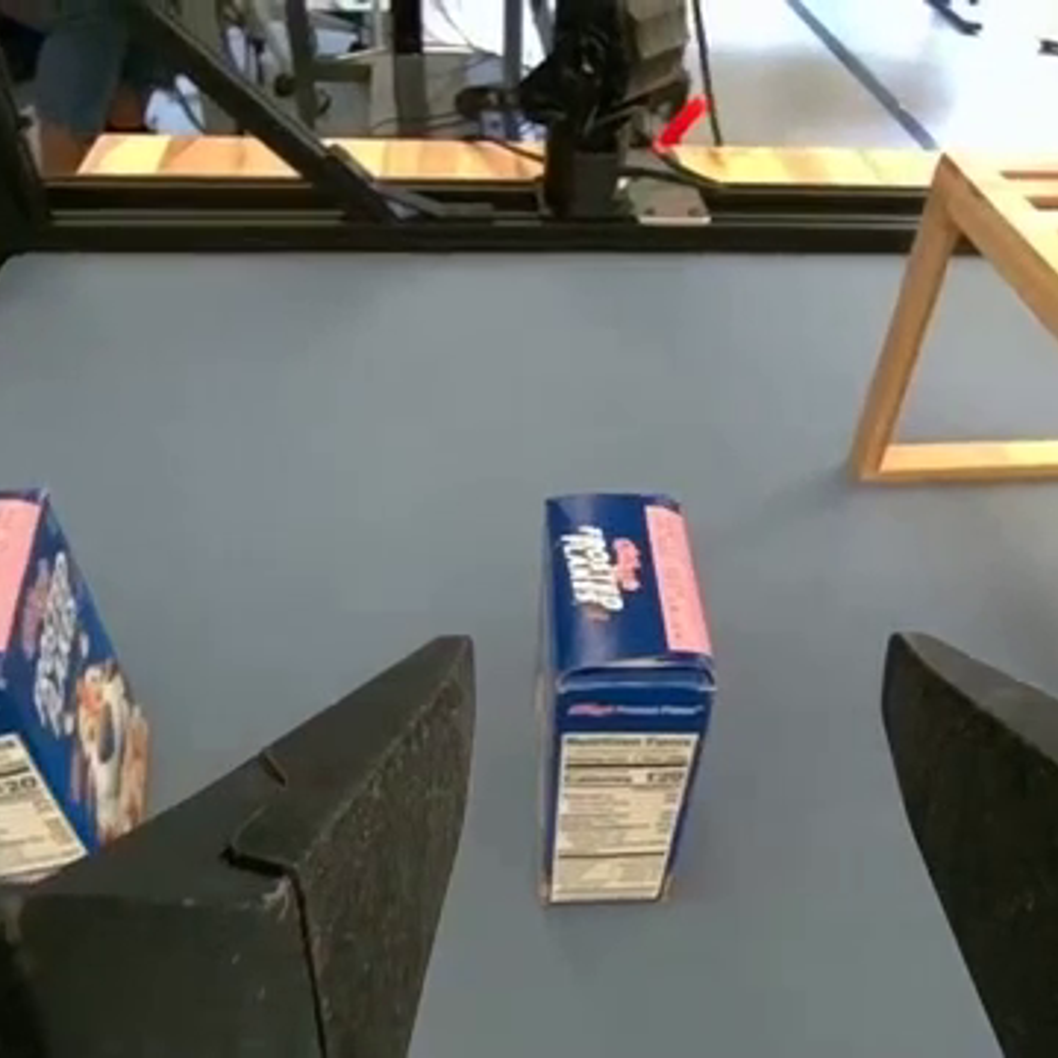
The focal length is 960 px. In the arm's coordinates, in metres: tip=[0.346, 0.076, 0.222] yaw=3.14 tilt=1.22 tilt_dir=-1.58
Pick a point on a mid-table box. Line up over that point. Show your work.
Mid-table box: pixel (624, 692)
Spot straight below the gripper: below the picture
Offset right in the picture ≈ -0.003 m
Offset up in the picture ≈ 0.085 m
Picture right, in the arm's axes = (cos(yaw), sin(yaw)) = (cos(3.14), sin(3.14)) = (-1.000, 0.002)
Picture up, in the arm's axes = (-sin(yaw), cos(yaw)) = (-0.002, -1.000)
Move = offset right * picture right + offset up * picture up = -0.003 * (-1.000, 0.002) + 0.085 * (-0.002, -1.000) = (0.003, -0.085) m
New position = tip + move = (0.346, 0.076) + (0.003, -0.085) = (0.349, -0.009) m
Length of the move = sqrt(0.003^2 + (-0.085)^2) = 0.085 m
Already lined up (within 0.02 m)? 0.085 >= 0.02, so no
